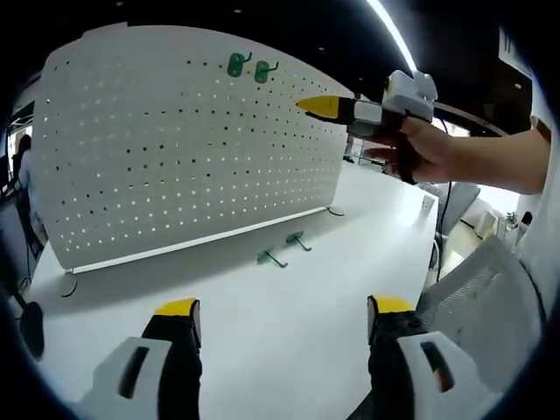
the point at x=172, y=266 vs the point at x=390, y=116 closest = the point at x=390, y=116
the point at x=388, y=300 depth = 92 millimetres
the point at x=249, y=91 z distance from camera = 257 millimetres
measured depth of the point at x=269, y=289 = 256 millimetres
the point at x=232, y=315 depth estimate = 204 millimetres
